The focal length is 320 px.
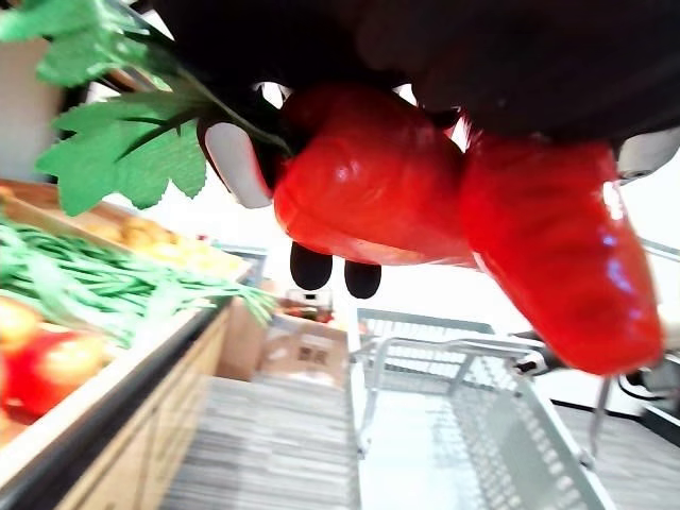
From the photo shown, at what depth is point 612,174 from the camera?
61 millimetres

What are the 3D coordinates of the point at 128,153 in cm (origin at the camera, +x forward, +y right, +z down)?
(12.3, -8.5, -4.3)

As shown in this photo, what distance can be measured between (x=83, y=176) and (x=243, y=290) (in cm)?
47.9

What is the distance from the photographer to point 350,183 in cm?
7.9

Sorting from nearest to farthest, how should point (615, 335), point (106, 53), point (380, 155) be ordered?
point (615, 335)
point (380, 155)
point (106, 53)

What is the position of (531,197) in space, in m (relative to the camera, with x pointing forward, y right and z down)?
(0.064, 0.036, -0.013)

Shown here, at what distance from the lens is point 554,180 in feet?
0.204

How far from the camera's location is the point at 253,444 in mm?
978

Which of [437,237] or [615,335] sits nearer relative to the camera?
[615,335]

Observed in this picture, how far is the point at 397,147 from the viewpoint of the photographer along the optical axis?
79mm

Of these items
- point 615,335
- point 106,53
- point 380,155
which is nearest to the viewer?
point 615,335

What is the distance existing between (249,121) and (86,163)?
88mm

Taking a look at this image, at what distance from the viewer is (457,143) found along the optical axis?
0.087m

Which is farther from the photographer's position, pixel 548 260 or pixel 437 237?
pixel 437 237

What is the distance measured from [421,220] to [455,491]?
0.531 meters

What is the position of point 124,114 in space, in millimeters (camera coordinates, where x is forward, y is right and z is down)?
(112, -78, -53)

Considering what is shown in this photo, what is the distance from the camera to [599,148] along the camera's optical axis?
62mm

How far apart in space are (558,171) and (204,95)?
93mm

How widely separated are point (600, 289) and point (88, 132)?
163 mm

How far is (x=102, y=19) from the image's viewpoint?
10.3 cm

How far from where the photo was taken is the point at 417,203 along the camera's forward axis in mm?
81

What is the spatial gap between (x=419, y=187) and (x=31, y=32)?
0.145 meters

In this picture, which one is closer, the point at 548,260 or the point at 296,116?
the point at 548,260
